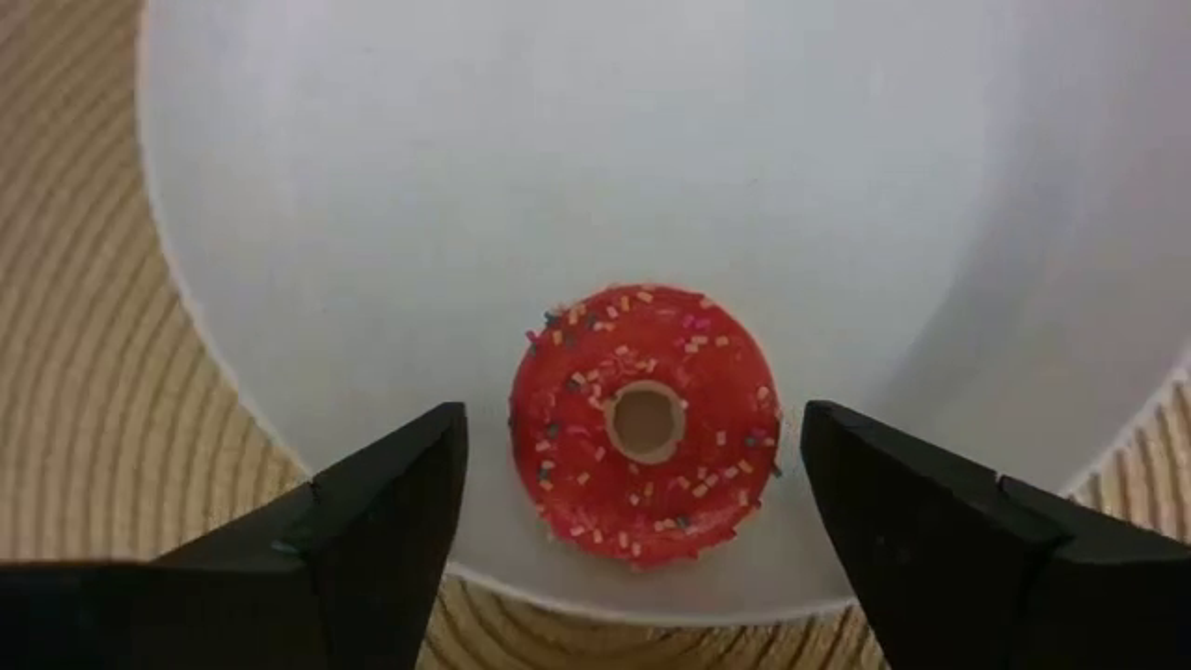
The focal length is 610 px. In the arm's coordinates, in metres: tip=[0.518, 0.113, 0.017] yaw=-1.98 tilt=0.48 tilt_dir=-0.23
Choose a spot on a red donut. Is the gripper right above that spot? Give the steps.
Red donut: pixel (642, 350)
Spot straight below the gripper: (652, 438)
Error right in the picture ~ -0.001 m
Error up in the picture ~ 0.015 m
Picture right, in the arm's axes = (cos(yaw), sin(yaw)) = (cos(-1.98), sin(-1.98)) = (-0.398, -0.917)
Picture up, in the arm's axes = (-sin(yaw), cos(yaw)) = (0.917, -0.398)
Move = error right * picture right + error up * picture up = -0.001 * (-0.398, -0.917) + 0.015 * (0.917, -0.398) = (0.014, -0.005) m
Target = tip + move = (0.518, 0.113) + (0.014, -0.005) = (0.532, 0.108) m
Distance to move = sqrt(0.014**2 + (-0.005)**2) = 0.015 m
Lined up (within 0.02 m)? 0.015 < 0.02, so yes
